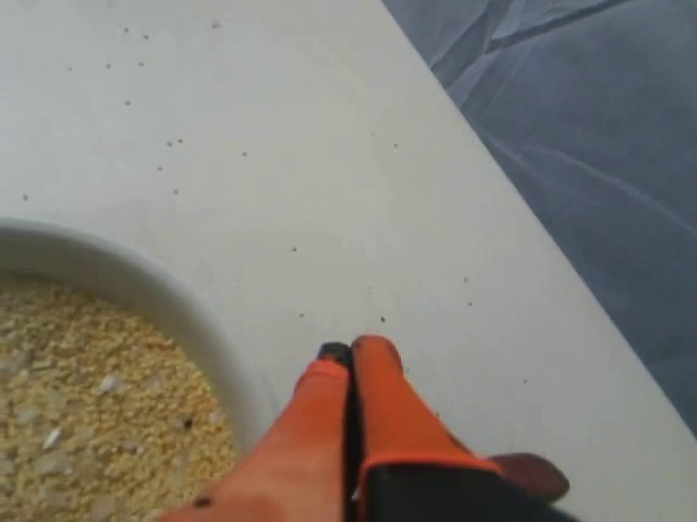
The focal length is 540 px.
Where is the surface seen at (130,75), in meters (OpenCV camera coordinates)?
(-0.083, -0.063, 0.208)

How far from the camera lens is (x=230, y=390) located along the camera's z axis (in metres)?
0.128

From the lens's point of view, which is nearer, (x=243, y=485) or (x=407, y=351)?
(x=243, y=485)

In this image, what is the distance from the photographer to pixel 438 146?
24.2cm

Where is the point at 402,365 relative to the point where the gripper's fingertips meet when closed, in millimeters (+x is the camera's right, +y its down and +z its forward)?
(18, 12, 72)

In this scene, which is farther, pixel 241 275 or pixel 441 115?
pixel 441 115

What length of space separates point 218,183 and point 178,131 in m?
0.026

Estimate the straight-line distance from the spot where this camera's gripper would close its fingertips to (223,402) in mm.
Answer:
32

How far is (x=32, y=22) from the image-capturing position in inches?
8.07

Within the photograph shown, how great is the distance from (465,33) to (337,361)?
0.380 m

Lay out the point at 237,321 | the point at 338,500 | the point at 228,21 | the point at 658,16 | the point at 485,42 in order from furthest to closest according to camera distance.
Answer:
the point at 485,42 > the point at 658,16 > the point at 228,21 > the point at 237,321 > the point at 338,500

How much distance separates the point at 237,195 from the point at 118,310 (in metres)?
0.080

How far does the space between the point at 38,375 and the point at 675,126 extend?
341 millimetres

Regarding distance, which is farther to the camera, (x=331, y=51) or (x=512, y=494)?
(x=331, y=51)

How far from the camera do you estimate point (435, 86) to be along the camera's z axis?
0.844 feet

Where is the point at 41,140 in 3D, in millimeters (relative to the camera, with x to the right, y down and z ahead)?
(-105, -34, 186)

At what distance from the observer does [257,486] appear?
0.067m

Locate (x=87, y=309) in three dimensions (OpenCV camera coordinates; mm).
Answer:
(-62, 17, 128)

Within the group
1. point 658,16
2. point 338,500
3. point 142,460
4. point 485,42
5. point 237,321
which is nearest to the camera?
point 338,500

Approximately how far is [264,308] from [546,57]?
28.7 cm

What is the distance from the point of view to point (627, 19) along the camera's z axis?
1.047ft

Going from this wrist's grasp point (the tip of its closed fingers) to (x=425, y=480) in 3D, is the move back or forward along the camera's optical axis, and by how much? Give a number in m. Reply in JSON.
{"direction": "back", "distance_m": 0.053}

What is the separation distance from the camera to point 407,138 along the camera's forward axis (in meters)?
0.239

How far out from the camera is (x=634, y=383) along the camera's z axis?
22.0 centimetres

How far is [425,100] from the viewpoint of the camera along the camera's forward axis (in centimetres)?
25.1

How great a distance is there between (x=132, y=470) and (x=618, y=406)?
0.181 metres

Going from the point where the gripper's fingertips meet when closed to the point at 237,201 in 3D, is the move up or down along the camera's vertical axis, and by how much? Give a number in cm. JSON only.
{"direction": "up", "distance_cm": 4.8}
